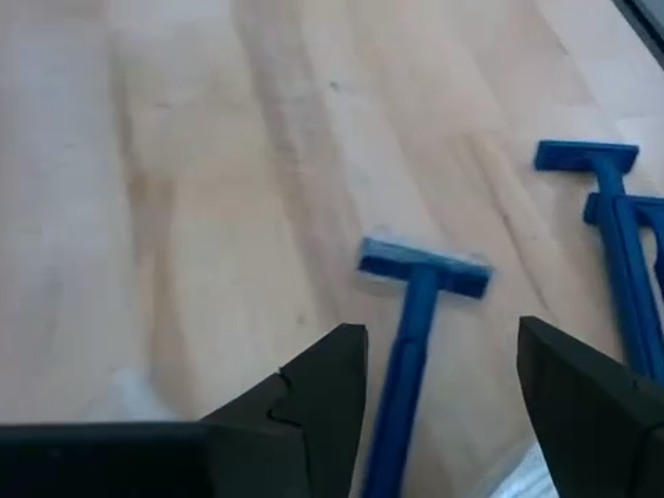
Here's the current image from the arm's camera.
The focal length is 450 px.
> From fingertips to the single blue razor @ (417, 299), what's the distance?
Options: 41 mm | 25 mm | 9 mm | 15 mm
25 mm
